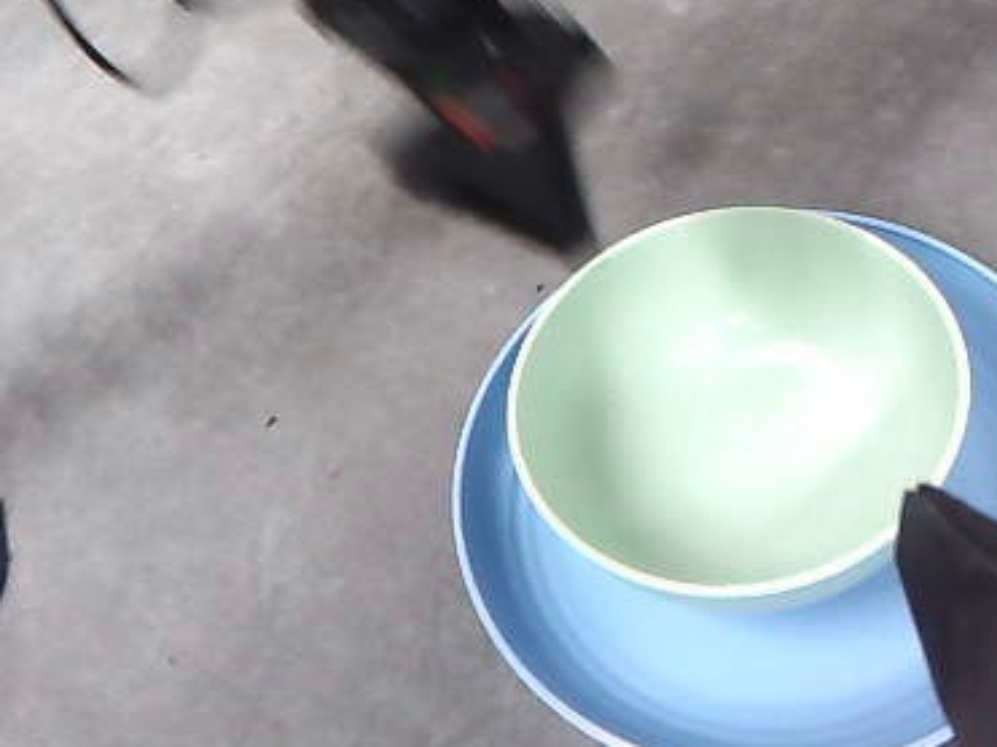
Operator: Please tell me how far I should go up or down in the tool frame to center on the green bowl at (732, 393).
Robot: down 13.3 cm
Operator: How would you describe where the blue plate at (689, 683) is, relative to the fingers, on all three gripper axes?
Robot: right 7.1 cm, then down 18.7 cm, then forward 18.9 cm
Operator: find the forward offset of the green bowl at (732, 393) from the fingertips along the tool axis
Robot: 27.1 cm
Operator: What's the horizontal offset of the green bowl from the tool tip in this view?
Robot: right 9.8 cm
